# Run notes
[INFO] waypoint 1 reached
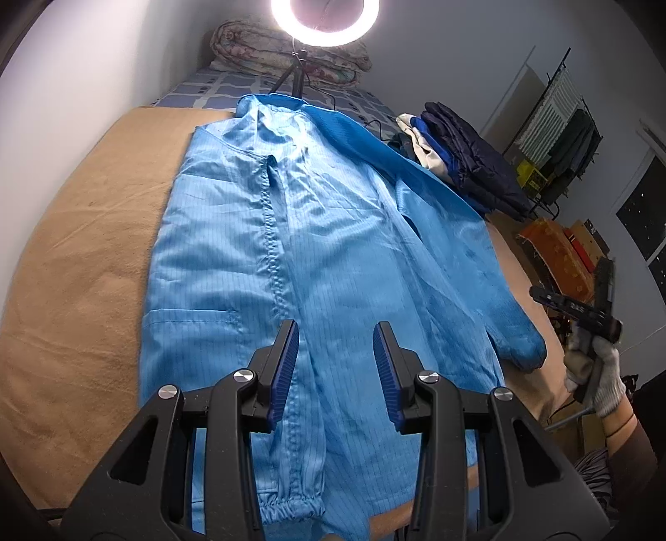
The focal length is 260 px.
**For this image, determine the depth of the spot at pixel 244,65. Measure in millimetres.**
Approximately 812 mm

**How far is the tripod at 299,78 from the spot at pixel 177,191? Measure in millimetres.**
Approximately 461 mm

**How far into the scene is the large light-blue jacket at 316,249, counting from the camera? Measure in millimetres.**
Approximately 304 mm

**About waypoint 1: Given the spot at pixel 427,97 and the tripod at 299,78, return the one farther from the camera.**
The spot at pixel 427,97

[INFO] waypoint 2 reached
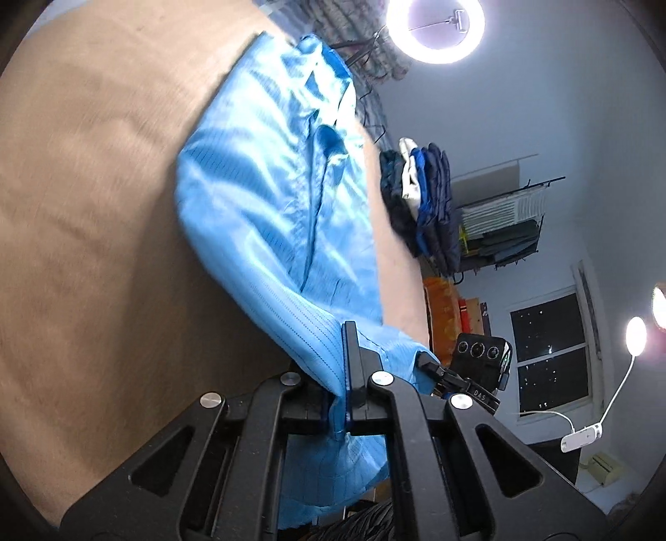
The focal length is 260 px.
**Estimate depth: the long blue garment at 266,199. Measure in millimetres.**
Approximately 228 mm

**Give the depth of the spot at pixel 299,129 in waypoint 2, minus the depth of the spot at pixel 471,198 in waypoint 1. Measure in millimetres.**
-209 mm

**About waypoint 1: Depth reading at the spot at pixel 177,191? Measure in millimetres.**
Approximately 266 mm

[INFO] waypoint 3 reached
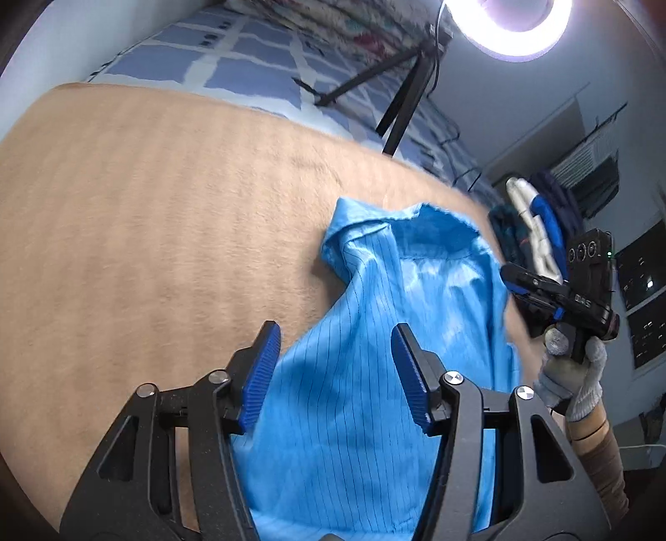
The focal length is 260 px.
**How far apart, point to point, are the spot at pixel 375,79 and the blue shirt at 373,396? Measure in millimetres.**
Approximately 732 mm

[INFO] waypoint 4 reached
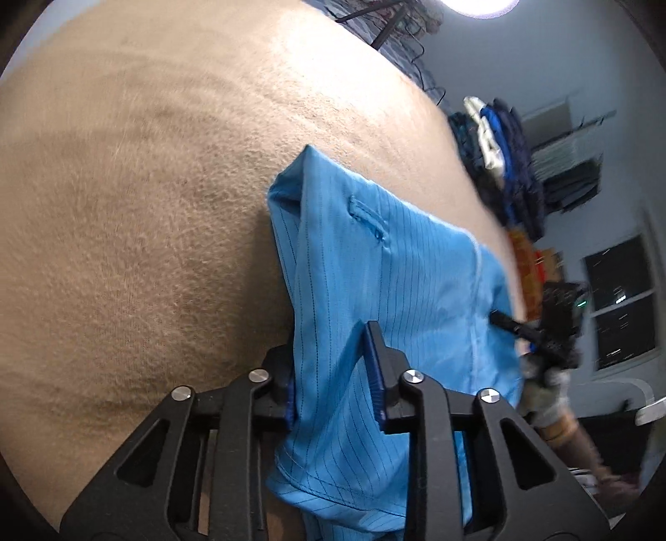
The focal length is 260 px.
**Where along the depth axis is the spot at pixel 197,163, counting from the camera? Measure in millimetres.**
Approximately 99 mm

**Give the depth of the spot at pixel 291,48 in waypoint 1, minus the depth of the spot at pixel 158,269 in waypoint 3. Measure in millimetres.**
703 mm

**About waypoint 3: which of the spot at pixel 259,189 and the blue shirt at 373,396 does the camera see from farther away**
The spot at pixel 259,189

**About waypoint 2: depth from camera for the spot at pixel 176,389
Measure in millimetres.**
Approximately 125 mm

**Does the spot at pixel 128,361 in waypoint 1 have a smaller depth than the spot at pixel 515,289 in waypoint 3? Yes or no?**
Yes

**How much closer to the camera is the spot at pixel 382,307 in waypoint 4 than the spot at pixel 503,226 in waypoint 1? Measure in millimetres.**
1391 mm

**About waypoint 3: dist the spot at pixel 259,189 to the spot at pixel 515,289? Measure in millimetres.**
Approximately 265 mm

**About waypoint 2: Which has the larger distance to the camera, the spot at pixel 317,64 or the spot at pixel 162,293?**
The spot at pixel 317,64

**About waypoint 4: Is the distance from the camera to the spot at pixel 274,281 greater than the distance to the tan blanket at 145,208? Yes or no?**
Yes

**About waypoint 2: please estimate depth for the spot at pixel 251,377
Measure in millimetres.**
Approximately 179 mm

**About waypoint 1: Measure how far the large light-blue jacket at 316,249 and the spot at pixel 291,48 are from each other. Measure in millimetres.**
Approximately 1067 mm

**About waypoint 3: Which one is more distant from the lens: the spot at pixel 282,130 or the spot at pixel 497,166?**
The spot at pixel 497,166

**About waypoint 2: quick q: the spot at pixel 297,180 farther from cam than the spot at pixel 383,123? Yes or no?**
No

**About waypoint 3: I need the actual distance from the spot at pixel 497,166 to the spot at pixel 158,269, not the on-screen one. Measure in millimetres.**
Approximately 2403 mm

